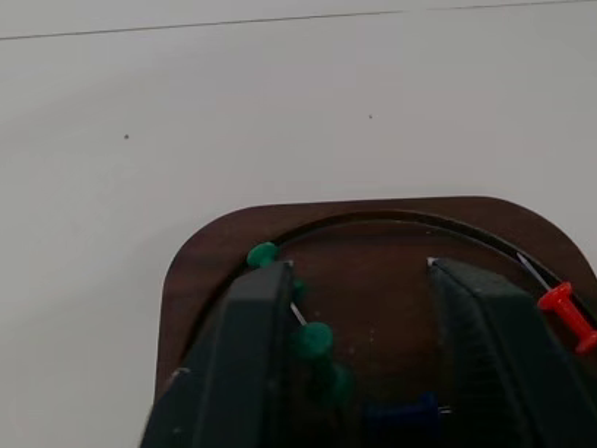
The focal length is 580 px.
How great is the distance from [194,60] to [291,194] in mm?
70

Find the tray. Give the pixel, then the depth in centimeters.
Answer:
[209, 270], 12.8 centimeters

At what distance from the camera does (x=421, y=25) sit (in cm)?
21.9

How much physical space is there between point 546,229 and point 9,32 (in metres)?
0.19

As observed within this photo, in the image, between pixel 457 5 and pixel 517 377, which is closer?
pixel 517 377

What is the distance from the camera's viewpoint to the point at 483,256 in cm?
13.6

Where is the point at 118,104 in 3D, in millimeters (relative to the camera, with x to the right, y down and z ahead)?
(-57, -38, 182)

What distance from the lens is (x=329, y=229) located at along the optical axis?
13.9 centimetres

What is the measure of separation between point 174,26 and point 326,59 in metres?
0.06

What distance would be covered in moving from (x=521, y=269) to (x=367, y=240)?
37 millimetres

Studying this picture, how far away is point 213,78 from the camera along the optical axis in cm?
19.2

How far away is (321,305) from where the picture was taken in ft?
0.42

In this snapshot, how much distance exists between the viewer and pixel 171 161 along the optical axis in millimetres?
168

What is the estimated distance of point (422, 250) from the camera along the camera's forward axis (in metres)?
0.14

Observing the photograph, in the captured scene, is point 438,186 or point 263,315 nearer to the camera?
point 263,315

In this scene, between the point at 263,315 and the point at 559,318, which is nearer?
the point at 263,315

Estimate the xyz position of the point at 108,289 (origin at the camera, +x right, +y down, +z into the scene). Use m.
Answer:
(-0.046, 0.016, 0.141)

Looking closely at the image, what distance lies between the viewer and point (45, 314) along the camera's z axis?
13.5 cm
